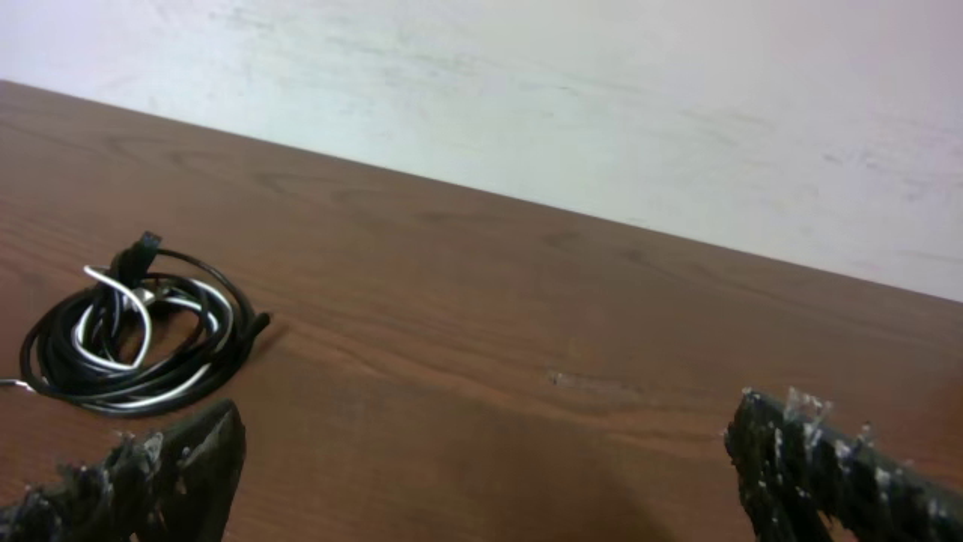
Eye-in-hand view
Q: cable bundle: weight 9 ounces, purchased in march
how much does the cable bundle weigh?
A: 9 ounces
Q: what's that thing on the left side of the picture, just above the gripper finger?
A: a coiled bundle of cables
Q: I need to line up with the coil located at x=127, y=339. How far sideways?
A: 22.9 cm left.
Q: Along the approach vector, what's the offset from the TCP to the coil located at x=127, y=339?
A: About 19.4 cm.
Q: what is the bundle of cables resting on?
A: the bundle of cables is resting on the brown wooden surface.
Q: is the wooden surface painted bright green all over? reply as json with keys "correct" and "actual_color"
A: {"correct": false, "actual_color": "brown"}
